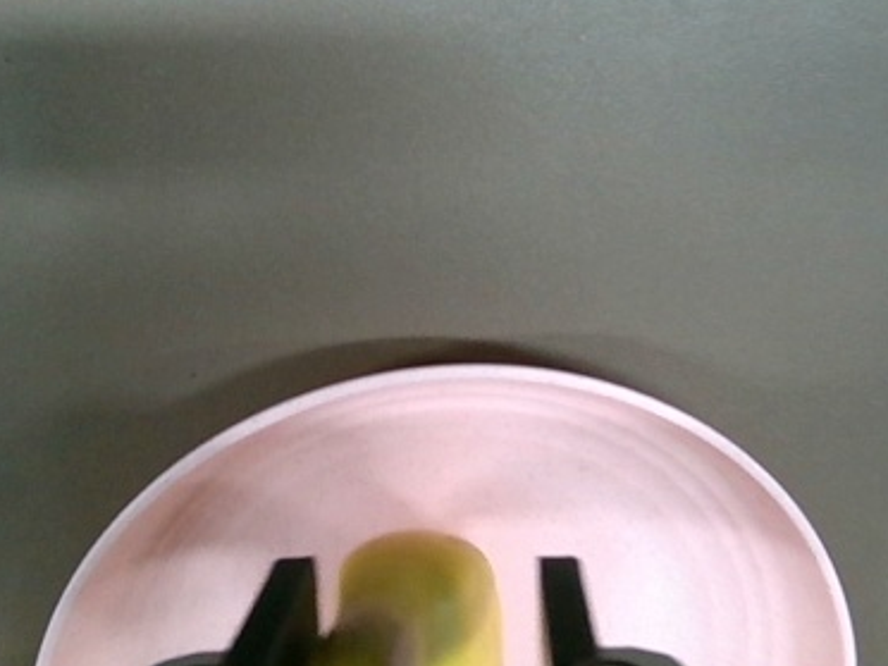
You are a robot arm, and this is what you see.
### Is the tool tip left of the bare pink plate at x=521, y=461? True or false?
true

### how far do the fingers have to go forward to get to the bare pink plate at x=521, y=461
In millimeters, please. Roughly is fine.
56mm

